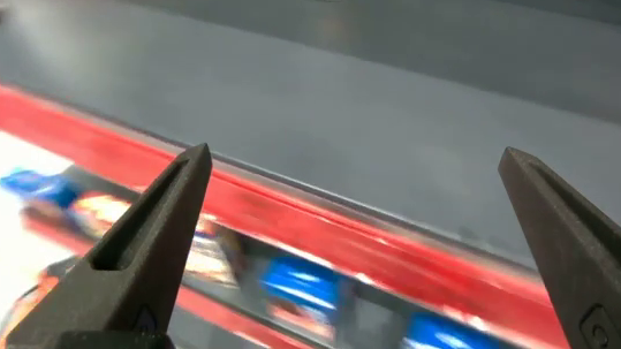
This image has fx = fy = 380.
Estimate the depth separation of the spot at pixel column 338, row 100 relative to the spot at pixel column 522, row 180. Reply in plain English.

My estimate is 21.2 centimetres.

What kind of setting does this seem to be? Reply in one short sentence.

It looks like store-style shelving with dark grey shelves and red front edges.

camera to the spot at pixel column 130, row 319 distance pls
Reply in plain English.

7.3 centimetres or so.

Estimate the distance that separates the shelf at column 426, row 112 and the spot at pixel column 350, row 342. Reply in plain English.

Around 37.8 centimetres.

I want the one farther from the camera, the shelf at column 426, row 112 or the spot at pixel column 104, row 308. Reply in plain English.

That's the shelf at column 426, row 112.

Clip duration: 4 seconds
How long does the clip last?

4 seconds

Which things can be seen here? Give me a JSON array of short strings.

["dark grey shelf surface", "red shelf edge", "blurry blue items", "blurry colourful packages", "two dark gripper fingers"]

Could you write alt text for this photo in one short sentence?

A blurry, tilted view of a grey shelf with a red edge, with colourful items below and a gripper finger on each side.

